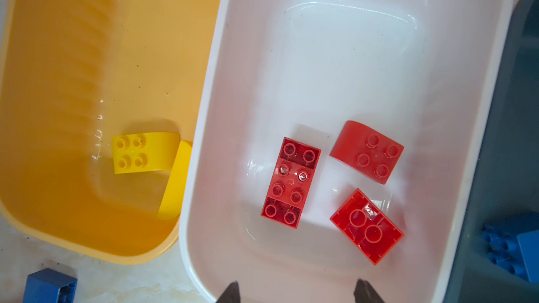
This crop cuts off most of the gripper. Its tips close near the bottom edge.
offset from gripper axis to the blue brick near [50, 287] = left 24 centimetres, down 10 centimetres
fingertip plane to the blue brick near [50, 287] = 8 centimetres
